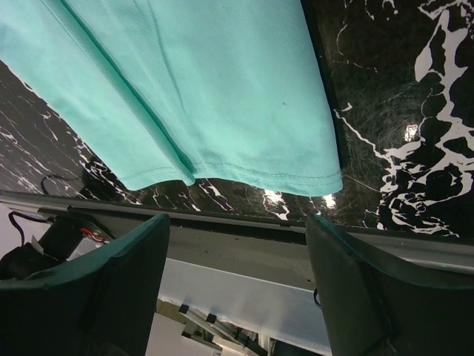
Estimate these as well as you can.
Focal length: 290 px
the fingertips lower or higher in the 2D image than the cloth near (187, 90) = lower
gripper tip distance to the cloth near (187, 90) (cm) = 9.2
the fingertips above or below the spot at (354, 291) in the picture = above
